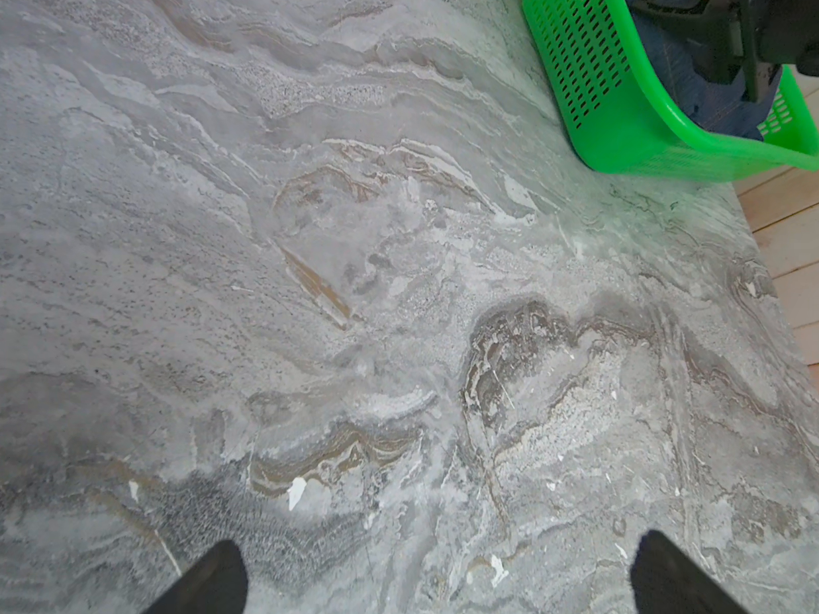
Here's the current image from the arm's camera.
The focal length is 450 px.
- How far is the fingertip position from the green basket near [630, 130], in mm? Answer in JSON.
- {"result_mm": 352}
